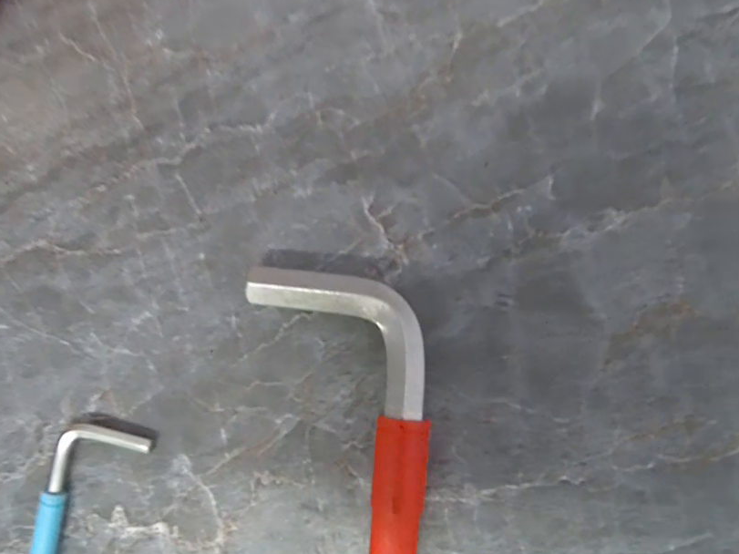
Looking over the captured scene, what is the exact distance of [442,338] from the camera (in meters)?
0.170

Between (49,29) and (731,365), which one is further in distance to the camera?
(49,29)

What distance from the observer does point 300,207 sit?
177 millimetres

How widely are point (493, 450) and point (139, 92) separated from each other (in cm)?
14.1

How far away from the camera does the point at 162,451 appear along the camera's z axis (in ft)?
0.569

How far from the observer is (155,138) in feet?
0.602

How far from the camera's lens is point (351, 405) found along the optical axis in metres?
0.170

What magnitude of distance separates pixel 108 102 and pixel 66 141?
1.7 centimetres

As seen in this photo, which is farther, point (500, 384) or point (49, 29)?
point (49, 29)

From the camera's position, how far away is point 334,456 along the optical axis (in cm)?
16.9

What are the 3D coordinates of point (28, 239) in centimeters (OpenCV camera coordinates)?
(-10.5, -1.0, 18.4)

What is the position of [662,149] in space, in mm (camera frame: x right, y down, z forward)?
(76, -29, 170)

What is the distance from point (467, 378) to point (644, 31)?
0.317 ft

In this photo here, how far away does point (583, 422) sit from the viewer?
16.4 cm

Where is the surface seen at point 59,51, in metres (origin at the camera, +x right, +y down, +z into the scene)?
(-0.095, -0.063, 0.189)

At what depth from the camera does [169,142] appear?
183mm

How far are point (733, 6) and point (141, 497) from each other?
20.3 centimetres

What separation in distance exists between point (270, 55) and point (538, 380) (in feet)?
0.374

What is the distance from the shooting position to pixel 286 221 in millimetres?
177
